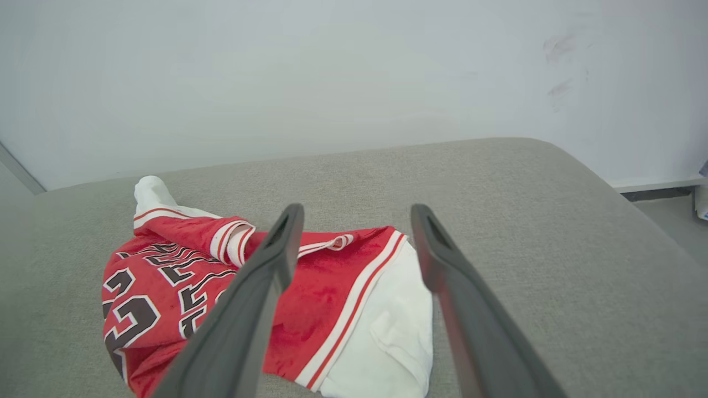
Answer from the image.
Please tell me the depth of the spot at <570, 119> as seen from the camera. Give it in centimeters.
The depth is 60.8 cm.
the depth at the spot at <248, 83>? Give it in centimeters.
I'd say 57.2 cm.
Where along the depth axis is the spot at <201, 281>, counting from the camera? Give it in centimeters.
The depth is 23.6 cm.
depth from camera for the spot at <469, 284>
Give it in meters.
Its depth is about 0.074 m.
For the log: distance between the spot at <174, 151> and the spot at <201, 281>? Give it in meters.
Approximately 0.571 m.
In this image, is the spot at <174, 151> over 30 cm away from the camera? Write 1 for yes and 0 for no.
1
